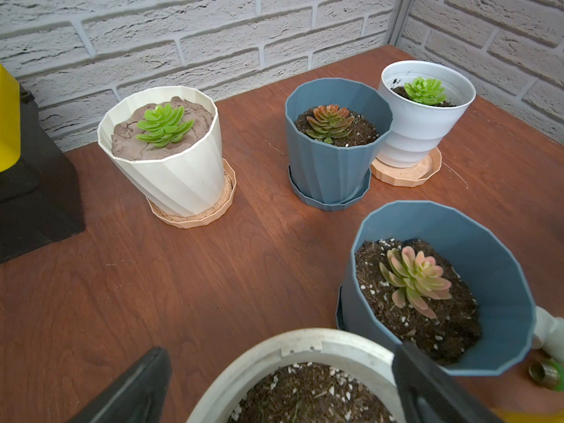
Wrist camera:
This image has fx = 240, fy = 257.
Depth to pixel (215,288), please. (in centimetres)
30.2
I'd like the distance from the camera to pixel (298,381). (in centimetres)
17.1
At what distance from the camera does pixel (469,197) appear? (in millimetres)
380
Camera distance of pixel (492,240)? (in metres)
0.203
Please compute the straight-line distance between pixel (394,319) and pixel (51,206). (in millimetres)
402
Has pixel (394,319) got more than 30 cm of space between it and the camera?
no
